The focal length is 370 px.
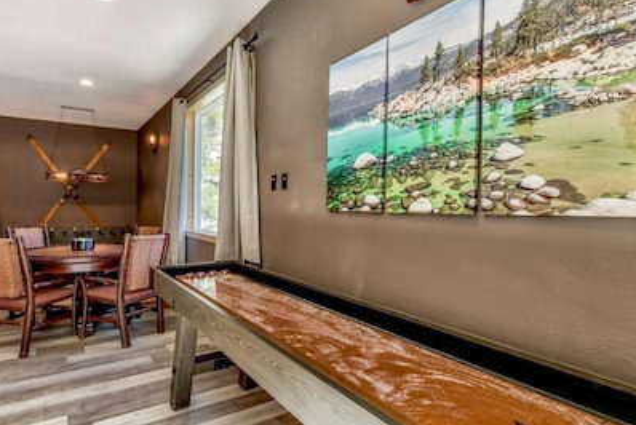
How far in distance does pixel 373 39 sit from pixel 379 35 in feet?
0.13

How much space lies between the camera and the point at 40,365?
8.35 feet

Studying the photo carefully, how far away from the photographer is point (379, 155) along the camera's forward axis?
1817 mm

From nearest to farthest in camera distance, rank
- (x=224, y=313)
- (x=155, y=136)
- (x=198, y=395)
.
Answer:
1. (x=224, y=313)
2. (x=198, y=395)
3. (x=155, y=136)

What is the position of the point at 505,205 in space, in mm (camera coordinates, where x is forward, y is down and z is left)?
(1351, -28, -625)

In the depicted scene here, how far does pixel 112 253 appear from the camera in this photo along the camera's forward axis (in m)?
3.20

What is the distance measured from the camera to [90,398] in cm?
214

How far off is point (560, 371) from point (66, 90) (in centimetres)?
557

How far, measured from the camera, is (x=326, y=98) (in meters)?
2.18

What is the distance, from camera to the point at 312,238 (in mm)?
2305

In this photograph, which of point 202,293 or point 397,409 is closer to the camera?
point 397,409

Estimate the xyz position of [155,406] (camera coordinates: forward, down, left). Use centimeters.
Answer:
(211, 113, 96)

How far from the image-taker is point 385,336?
4.77 ft

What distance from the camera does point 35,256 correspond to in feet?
9.56

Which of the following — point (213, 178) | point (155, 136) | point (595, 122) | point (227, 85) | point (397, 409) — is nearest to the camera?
point (397, 409)

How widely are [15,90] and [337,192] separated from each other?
16.2 feet

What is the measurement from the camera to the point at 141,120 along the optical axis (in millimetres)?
6164

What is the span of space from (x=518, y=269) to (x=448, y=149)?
498mm

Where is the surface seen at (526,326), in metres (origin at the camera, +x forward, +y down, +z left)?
(1.33, 0.37, -0.67)

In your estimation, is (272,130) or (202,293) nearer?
(202,293)

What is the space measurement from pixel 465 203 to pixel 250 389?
1.81 meters

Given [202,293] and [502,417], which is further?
[202,293]

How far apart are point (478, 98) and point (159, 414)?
223 cm
